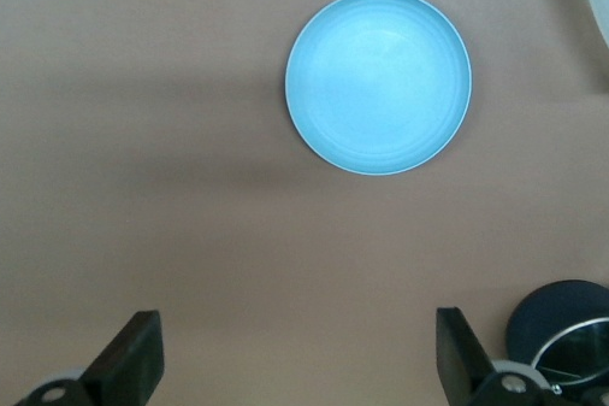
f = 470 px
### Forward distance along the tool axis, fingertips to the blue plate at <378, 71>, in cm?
36.7cm

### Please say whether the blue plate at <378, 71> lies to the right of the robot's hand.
Yep

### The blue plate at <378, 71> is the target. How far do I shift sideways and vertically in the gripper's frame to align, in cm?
6.6cm right; 9.9cm up

